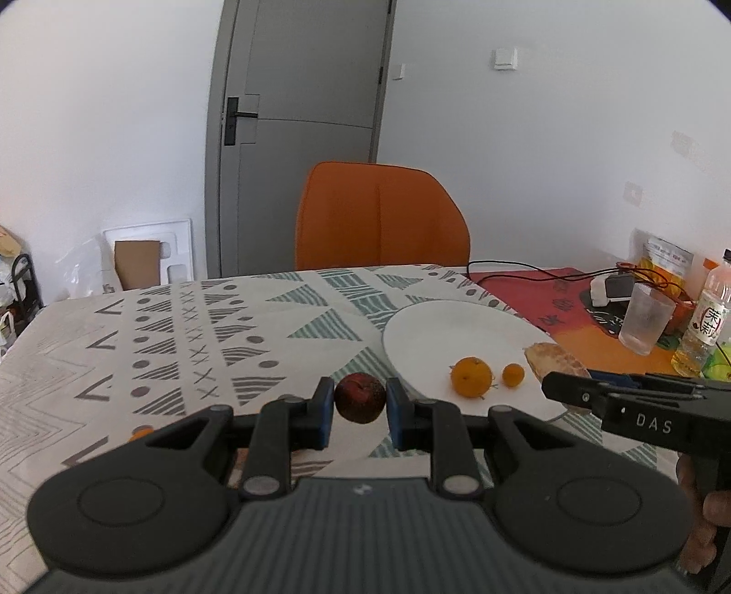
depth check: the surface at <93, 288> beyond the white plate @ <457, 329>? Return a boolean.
true
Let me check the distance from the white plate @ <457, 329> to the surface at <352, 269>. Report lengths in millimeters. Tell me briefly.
roughly 226 millimeters
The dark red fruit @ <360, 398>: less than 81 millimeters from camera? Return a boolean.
false
